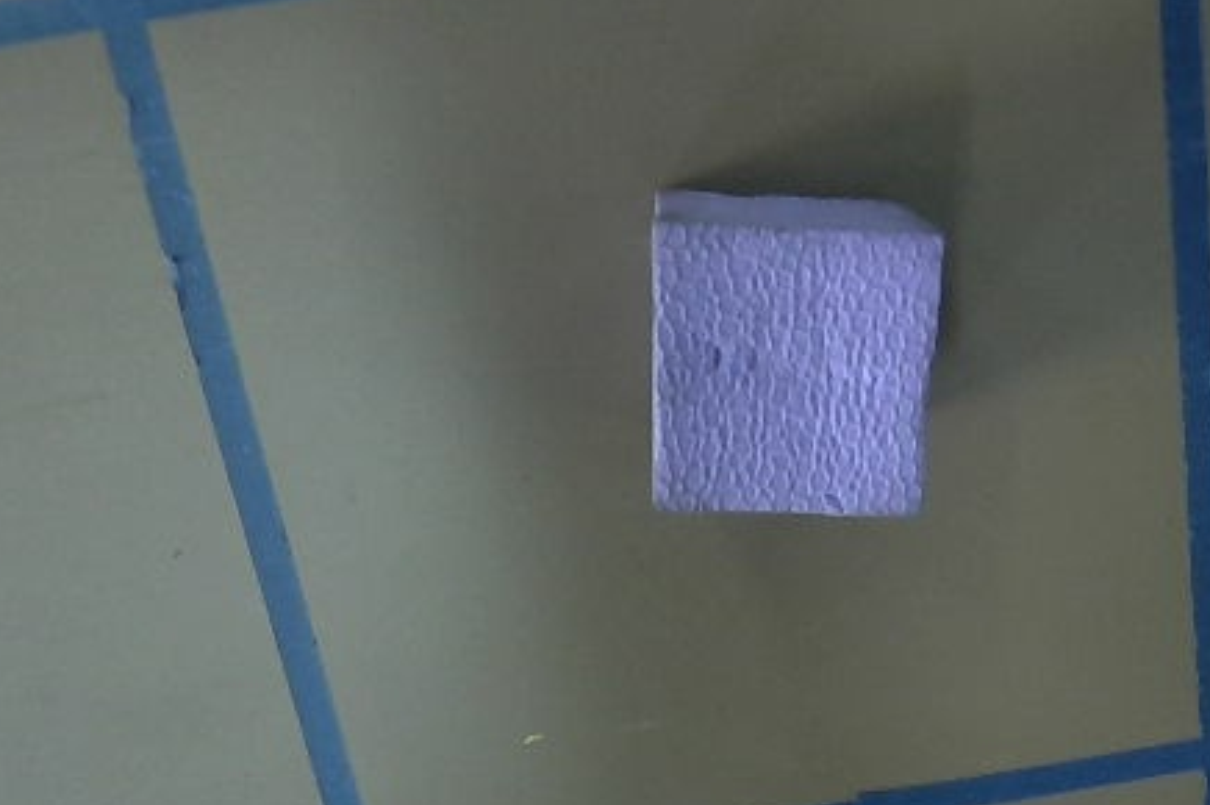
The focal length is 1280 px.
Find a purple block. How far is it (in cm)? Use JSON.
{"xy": [795, 301], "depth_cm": 25.3}
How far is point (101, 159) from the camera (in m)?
0.29
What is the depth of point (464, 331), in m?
0.31
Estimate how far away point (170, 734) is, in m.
0.34
